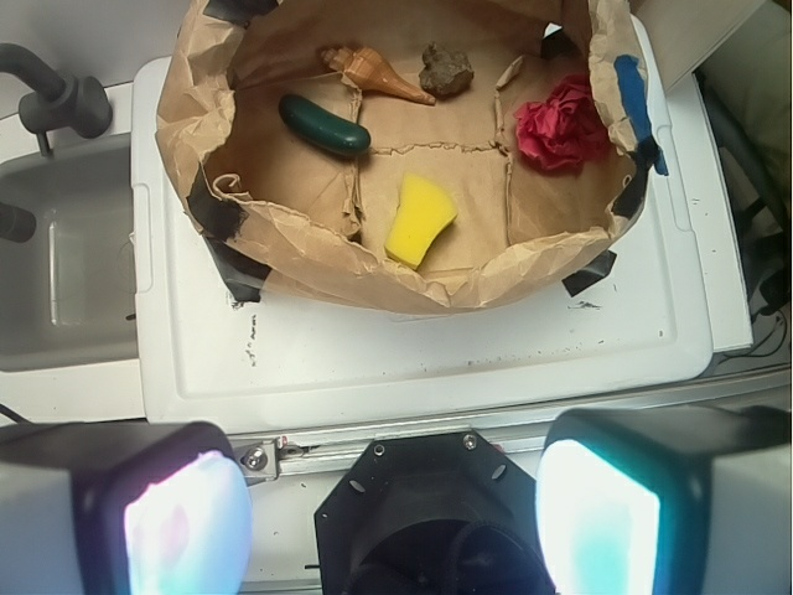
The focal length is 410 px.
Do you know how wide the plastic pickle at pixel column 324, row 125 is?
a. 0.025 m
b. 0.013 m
a. 0.025 m
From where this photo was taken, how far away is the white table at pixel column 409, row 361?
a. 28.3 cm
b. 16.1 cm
a. 28.3 cm
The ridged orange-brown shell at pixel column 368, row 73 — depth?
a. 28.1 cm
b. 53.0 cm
a. 28.1 cm
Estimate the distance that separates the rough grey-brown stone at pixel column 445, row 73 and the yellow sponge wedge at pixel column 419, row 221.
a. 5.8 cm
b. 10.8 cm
b. 10.8 cm
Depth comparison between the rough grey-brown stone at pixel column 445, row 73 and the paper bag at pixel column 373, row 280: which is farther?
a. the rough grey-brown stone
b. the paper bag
a. the rough grey-brown stone
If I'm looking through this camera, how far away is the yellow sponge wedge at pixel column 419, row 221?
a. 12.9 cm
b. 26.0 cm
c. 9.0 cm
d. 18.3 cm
b. 26.0 cm
